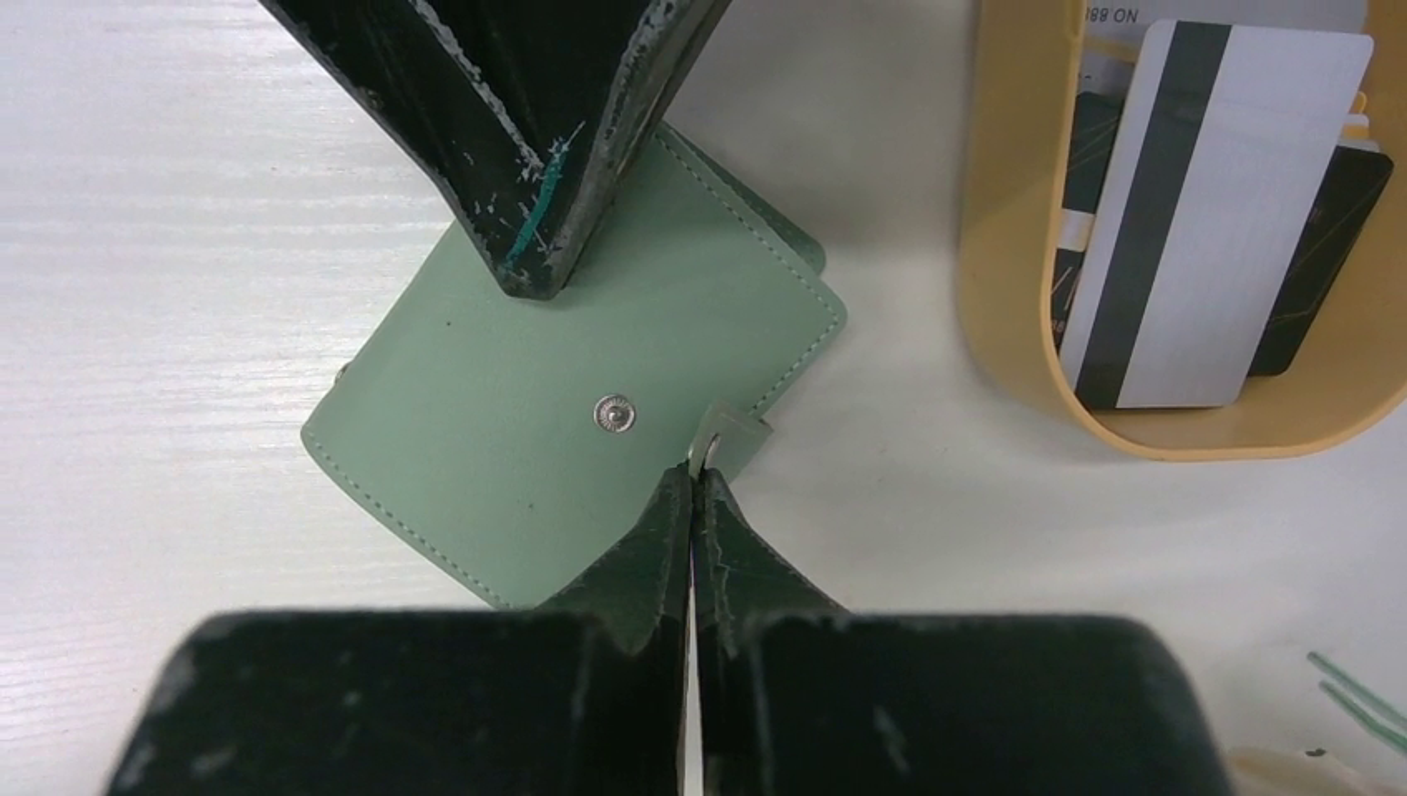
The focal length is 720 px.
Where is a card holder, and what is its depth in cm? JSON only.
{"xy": [457, 435], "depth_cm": 15.3}
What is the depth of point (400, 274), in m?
0.16
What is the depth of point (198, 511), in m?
0.17
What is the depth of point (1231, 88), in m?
0.15
